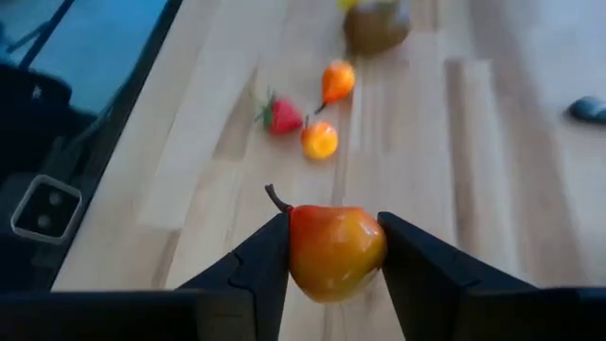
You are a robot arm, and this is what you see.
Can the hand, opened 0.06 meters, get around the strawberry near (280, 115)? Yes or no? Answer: yes
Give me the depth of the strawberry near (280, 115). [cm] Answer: Roughly 26.7 centimeters.
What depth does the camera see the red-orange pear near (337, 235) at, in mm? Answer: Roughly 86 millimeters from the viewpoint.
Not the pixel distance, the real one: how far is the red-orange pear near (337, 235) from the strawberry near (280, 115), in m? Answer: That's roughly 0.195 meters.
